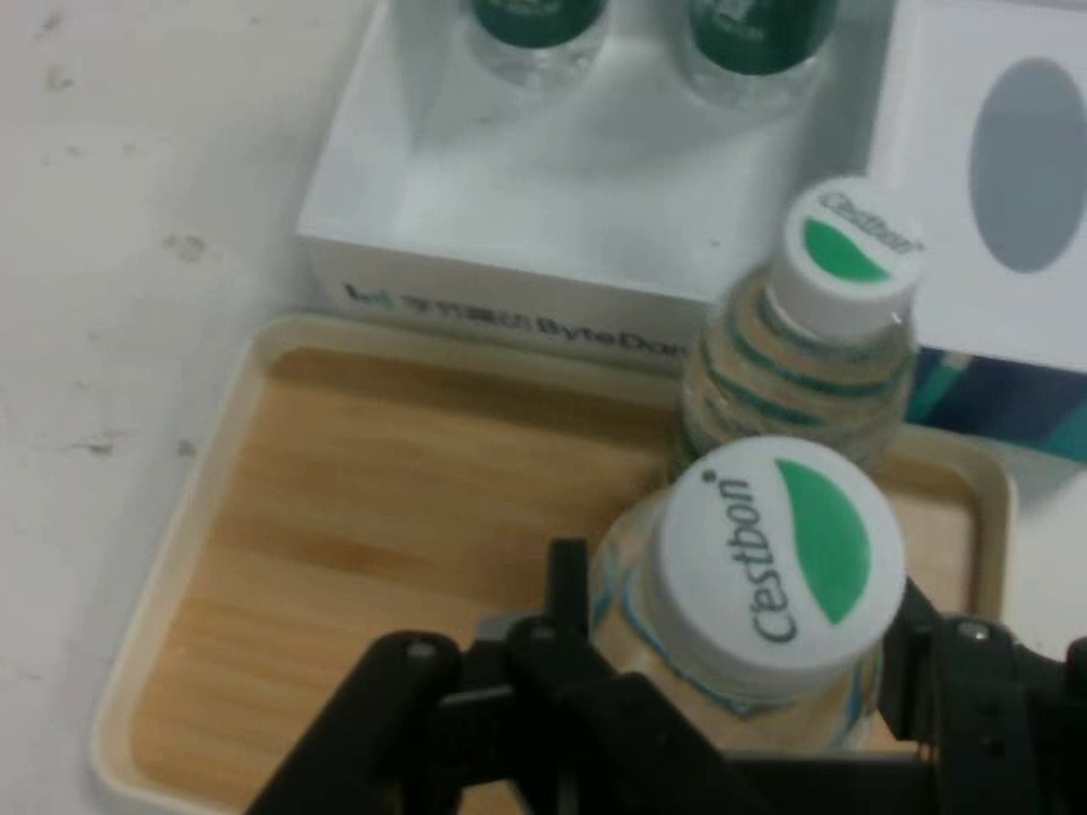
Would you mind estimating how wide the white Cestbon cap near column 846, row 267 is (centimetres)? Round it. Number only. Answer: 3
Estimate the distance that separates the white Cestbon cap near column 846, row 267 and the bottle near column 805, row 352. Report lengths in centimetres. Round it. Number only. Answer: 3
